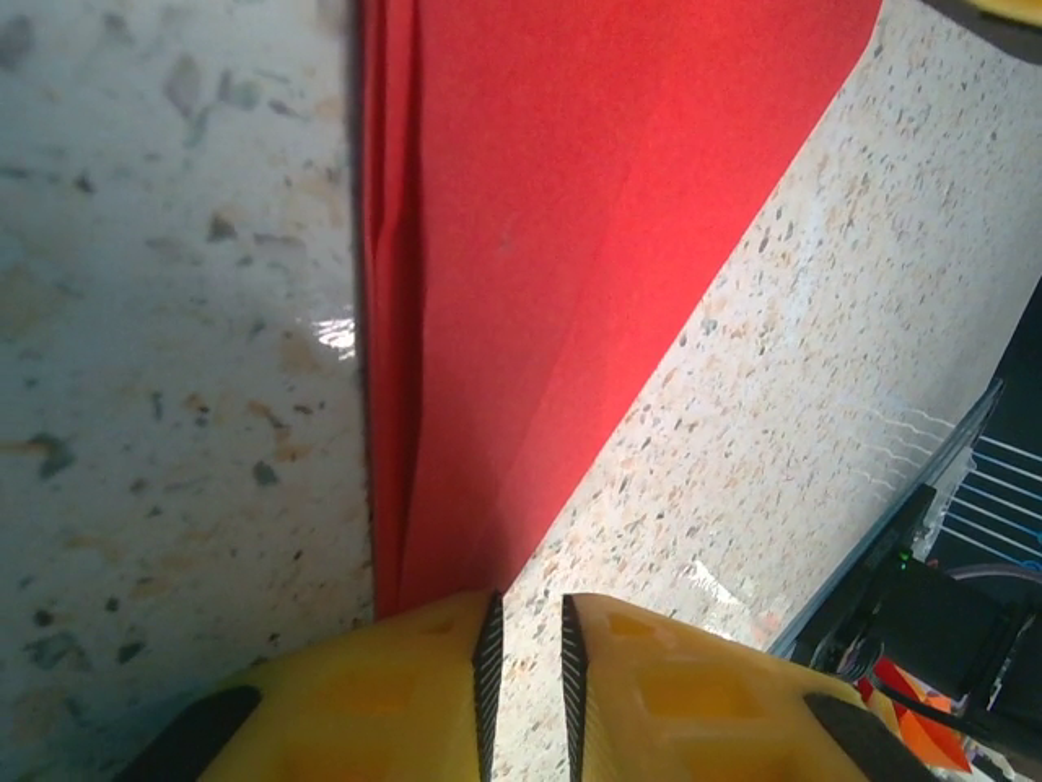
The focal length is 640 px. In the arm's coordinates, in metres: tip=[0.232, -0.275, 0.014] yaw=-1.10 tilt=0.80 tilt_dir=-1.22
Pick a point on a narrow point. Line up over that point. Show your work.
Narrow point: at (485, 562)
Where the gripper would land: (499, 598)
Error right in the picture ~ -0.003 m
Error up in the picture ~ 0.010 m
Picture right, in the arm's axes = (cos(yaw), sin(yaw)) = (cos(-1.10), sin(-1.10)) = (0.454, -0.891)
Picture up, in the arm's axes = (-sin(yaw), cos(yaw)) = (0.891, 0.454)
Move = error right * picture right + error up * picture up = -0.003 * (0.454, -0.891) + 0.010 * (0.891, 0.454) = (0.008, 0.007) m
New position = tip + move = (0.232, -0.275) + (0.008, 0.007) = (0.240, -0.268) m
Length of the move = sqrt(0.008**2 + 0.007**2) = 0.011 m
Lined up before moving (within 0.02 m)? 0.011 < 0.02, so yes
